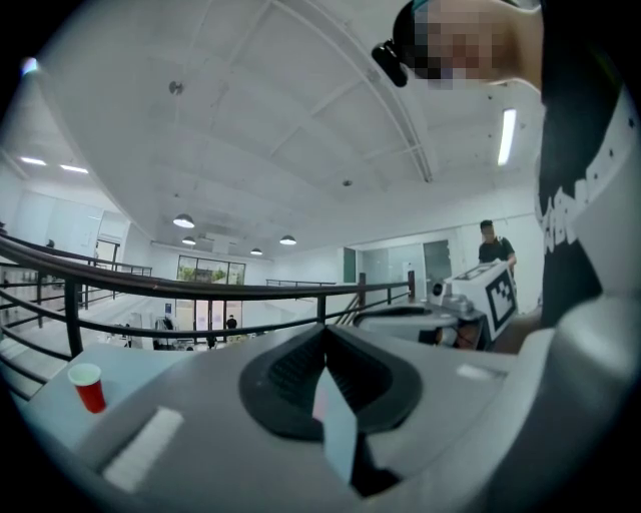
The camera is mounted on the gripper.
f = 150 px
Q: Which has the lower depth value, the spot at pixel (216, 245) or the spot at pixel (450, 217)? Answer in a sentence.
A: Checking the spot at pixel (216, 245) against the spot at pixel (450, 217), the one with less depth is the spot at pixel (450, 217).
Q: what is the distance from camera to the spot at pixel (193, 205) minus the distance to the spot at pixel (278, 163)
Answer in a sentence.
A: Seen from the camera, the spot at pixel (193, 205) lies further off than the spot at pixel (278, 163) by about 3.8ft.
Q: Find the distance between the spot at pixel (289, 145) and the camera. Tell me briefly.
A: The depth at the spot at pixel (289, 145) is 9.7ft.
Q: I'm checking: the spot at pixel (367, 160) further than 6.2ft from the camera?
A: Yes
